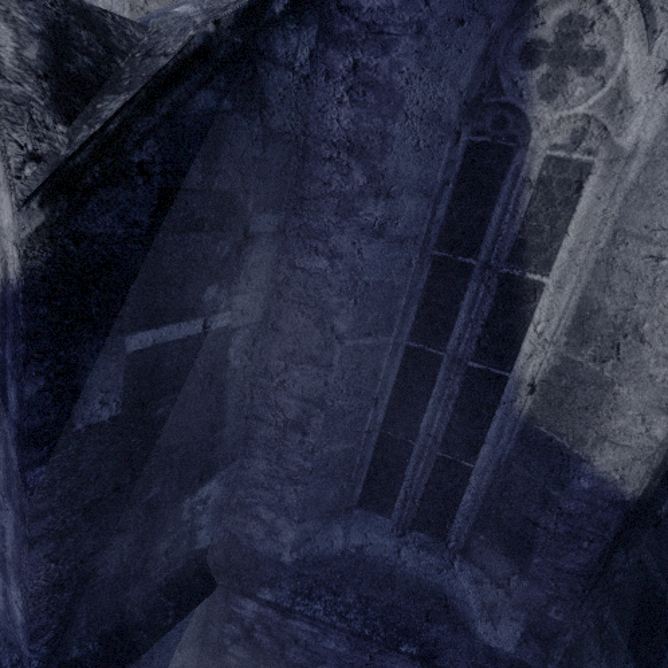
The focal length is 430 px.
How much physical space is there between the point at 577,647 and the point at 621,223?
7.89 feet

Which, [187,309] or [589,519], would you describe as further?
[589,519]

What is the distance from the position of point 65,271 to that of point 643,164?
250 cm

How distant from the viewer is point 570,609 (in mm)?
2769

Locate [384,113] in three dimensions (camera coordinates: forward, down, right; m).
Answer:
(1.97, -1.05, 0.23)

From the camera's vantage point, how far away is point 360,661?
119 inches

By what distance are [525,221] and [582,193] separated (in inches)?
11.2

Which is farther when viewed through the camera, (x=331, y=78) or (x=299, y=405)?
(x=299, y=405)

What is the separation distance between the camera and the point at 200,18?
4.85 ft

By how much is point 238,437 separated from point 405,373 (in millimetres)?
1124

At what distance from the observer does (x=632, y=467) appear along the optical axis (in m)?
2.38

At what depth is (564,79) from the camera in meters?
2.04

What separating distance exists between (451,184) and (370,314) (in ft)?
2.71

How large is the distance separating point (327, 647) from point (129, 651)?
127 cm

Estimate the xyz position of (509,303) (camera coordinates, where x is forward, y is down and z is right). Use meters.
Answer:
(2.45, -0.18, 0.97)

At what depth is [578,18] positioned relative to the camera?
6.41 feet

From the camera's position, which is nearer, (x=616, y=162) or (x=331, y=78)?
(x=331, y=78)

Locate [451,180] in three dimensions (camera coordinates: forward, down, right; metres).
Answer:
(2.28, -0.83, 0.62)

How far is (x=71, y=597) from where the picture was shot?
2110 millimetres

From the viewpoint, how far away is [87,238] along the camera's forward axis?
1431 millimetres

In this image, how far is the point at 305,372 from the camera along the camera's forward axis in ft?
8.34

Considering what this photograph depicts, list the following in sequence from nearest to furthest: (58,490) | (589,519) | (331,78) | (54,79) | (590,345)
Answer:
(54,79)
(58,490)
(331,78)
(590,345)
(589,519)

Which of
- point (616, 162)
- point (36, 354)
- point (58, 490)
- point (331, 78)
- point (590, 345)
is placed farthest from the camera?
point (590, 345)
